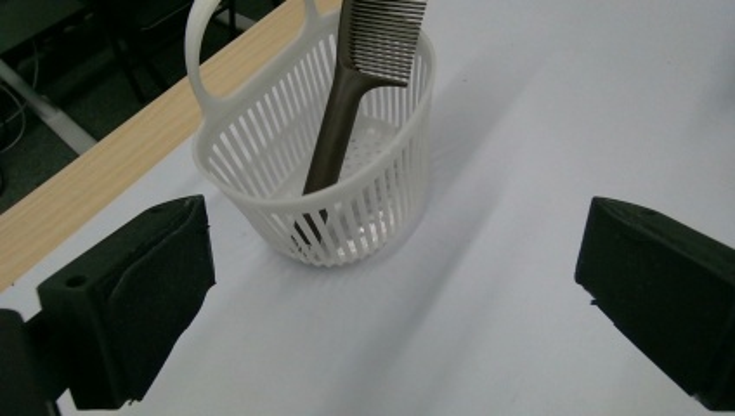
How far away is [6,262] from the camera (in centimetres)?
28.7

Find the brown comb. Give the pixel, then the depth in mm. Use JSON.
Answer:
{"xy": [347, 113], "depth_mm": 209}

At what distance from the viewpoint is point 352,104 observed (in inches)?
8.25

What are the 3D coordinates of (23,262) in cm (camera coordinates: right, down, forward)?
(-26.3, 4.1, 28.5)

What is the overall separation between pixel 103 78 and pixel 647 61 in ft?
5.713

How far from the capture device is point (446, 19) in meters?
0.366

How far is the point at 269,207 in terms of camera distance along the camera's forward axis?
167 millimetres

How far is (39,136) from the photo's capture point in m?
1.304

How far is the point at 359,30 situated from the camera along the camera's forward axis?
0.207 metres

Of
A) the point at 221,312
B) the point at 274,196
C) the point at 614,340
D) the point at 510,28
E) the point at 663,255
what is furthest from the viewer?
the point at 510,28

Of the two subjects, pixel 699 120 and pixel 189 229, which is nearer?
pixel 189 229

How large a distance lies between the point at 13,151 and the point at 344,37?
160.3 centimetres

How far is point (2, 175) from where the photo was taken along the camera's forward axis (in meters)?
1.216

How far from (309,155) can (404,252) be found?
0.319 feet

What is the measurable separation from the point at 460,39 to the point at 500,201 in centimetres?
18.2

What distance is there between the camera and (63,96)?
1409mm

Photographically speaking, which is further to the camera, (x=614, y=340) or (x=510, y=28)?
(x=510, y=28)

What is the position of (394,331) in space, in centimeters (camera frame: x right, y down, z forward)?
(1.5, 7.0, 21.3)
